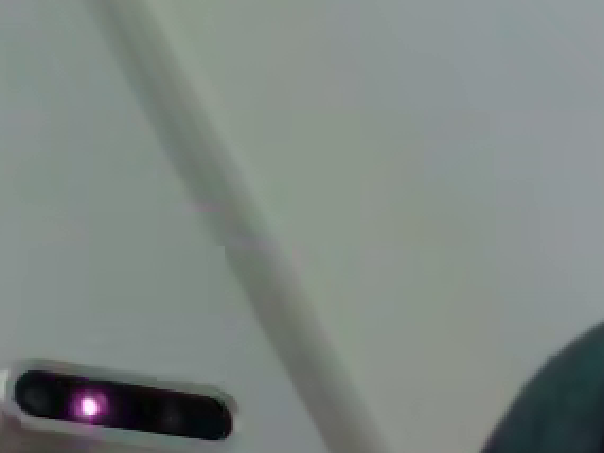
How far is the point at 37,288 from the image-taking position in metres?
1.409

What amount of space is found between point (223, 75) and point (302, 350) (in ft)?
1.064

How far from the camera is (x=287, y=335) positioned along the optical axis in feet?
4.620

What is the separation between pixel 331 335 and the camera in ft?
4.362

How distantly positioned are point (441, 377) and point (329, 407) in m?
0.277

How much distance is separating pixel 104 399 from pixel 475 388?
0.758m

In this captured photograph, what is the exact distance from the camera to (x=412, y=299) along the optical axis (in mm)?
1128

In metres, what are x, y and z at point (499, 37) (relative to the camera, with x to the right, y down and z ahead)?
(0.128, -0.124, 0.844)

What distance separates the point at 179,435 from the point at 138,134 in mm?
1054

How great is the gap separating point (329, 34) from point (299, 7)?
1.66 inches

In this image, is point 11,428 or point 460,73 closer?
point 11,428

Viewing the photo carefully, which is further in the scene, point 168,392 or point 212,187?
point 212,187

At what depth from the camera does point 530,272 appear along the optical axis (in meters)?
0.938

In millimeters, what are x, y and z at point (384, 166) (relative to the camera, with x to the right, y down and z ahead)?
(68, -50, 1060)

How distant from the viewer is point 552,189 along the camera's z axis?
0.871 m

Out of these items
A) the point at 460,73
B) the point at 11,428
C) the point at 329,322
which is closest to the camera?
the point at 11,428

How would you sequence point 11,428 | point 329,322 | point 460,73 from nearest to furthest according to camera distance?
point 11,428 < point 460,73 < point 329,322

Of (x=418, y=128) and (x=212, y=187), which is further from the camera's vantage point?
(x=212, y=187)

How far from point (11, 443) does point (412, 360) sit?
2.792 feet

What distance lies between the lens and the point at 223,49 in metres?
1.240

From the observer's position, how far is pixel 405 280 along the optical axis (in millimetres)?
1121

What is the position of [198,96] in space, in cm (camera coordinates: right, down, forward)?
(-10.9, -13.8, 134.7)

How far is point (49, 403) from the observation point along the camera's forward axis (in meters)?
0.363
